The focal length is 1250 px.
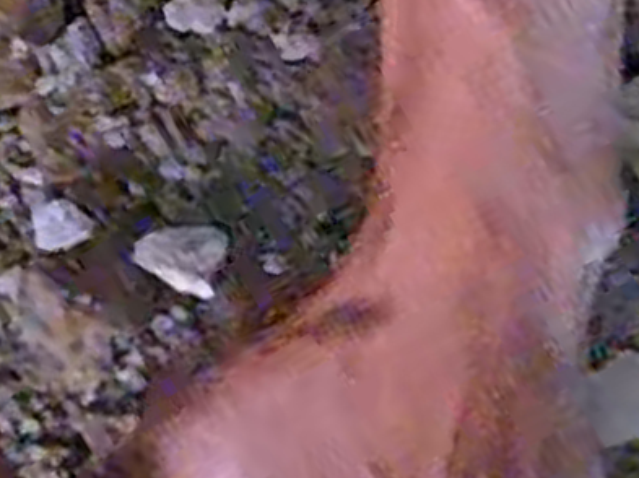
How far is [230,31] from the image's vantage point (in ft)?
1.384

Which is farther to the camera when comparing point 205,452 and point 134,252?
point 134,252

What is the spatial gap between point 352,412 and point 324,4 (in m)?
0.200

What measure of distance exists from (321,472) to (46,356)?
13.8 centimetres

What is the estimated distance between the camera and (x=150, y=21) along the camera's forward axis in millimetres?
422

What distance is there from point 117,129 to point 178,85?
25 mm

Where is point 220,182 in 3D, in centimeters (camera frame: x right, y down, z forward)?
(-3.2, -1.8, 40.0)

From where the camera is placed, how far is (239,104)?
16.13 inches

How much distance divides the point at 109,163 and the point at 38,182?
2.3 centimetres

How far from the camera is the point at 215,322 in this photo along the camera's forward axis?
37.0 centimetres

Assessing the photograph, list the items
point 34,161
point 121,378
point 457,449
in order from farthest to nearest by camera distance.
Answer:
point 34,161, point 121,378, point 457,449

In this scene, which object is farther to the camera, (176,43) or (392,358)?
(176,43)

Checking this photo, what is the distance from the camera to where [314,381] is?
263mm

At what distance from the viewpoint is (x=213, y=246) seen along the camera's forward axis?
375mm

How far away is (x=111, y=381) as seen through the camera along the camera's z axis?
0.366 metres

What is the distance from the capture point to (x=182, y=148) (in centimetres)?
40.5

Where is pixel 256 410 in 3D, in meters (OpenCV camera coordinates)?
(-0.013, 0.036, 0.267)

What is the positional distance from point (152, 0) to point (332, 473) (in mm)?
218

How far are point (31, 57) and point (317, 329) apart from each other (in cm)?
18.7

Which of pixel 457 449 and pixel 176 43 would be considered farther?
pixel 176 43

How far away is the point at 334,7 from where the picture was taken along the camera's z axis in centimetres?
42.3

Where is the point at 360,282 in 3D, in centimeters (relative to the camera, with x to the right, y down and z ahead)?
(0.8, 0.9, 25.9)

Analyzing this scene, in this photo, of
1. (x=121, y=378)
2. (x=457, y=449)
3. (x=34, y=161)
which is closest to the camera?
(x=457, y=449)
